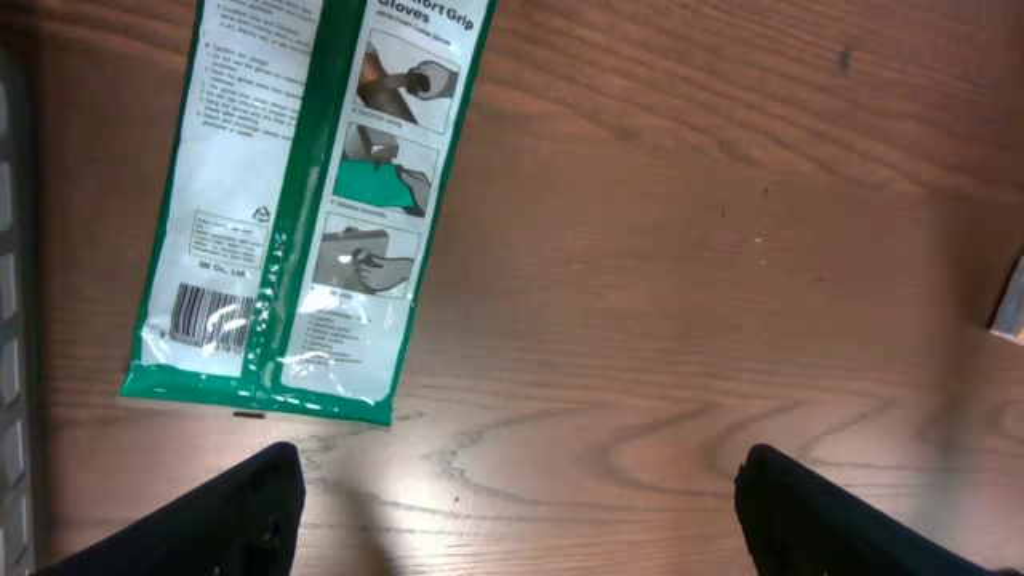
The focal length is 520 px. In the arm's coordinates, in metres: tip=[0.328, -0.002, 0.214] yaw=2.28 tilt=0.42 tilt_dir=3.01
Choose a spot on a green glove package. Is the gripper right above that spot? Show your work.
Green glove package: at (328, 80)
Spot straight below the gripper: (396, 285)
Offset right in the image ≈ -0.031 m
Offset up in the image ≈ 0.107 m
Image right, in the arm's axes = (cos(yaw), sin(yaw)) = (cos(2.28), sin(2.28)) = (-0.651, 0.759)
Image up, in the arm's axes = (-sin(yaw), cos(yaw)) = (-0.759, -0.651)
Move = offset right × image right + offset up × image up = -0.031 × (-0.651, 0.759) + 0.107 × (-0.759, -0.651) = (-0.061, -0.093) m
Goal = tip + move = (0.328, -0.002) + (-0.061, -0.093) = (0.267, -0.095) m
Length of the move = √((-0.061)² + (-0.093)²) = 0.111 m
Lined up (within 0.02 m)? 0.111 ≥ 0.02, so no
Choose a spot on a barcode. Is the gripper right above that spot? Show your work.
Barcode: at (212, 312)
Spot straight below the gripper: (396, 285)
Offset right in the image ≈ -0.094 m
Offset up in the image ≈ -0.009 m
Image right, in the arm's axes = (cos(yaw), sin(yaw)) = (cos(2.28), sin(2.28)) = (-0.651, 0.759)
Image up, in the arm's axes = (-sin(yaw), cos(yaw)) = (-0.759, -0.651)
Move = offset right × image right + offset up × image up = -0.094 × (-0.651, 0.759) + (-0.009) × (-0.759, -0.651) = (0.068, -0.065) m
Goal = tip + move = (0.328, -0.002) + (0.068, -0.065) = (0.396, -0.067) m
Length of the move = √(0.068² + (-0.065)²) = 0.094 m
Lined up (within 0.02 m)? 0.094 ≥ 0.02, so no
